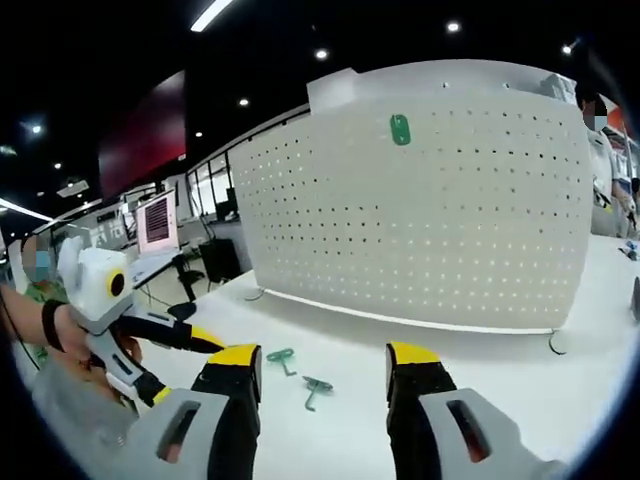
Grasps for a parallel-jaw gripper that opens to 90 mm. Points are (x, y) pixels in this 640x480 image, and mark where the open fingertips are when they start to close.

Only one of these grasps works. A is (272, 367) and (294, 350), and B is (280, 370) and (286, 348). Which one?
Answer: B

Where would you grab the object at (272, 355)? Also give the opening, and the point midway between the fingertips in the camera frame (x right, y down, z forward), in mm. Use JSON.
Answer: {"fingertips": [[262, 364], [301, 351]], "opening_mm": 66, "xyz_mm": [-66, 177, 300]}

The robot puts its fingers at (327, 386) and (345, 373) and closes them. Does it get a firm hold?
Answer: No

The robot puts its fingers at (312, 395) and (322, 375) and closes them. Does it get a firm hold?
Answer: Yes

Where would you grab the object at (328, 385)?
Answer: [[304, 392], [330, 378]]

